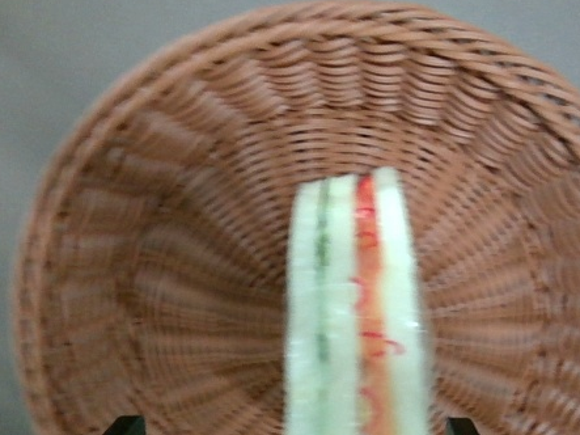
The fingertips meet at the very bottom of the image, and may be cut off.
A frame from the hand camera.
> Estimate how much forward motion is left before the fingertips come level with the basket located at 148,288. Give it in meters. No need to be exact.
Roughly 0.11 m
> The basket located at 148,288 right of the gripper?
No
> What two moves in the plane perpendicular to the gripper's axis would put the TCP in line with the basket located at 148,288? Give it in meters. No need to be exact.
0.09 m left / 0.02 m up
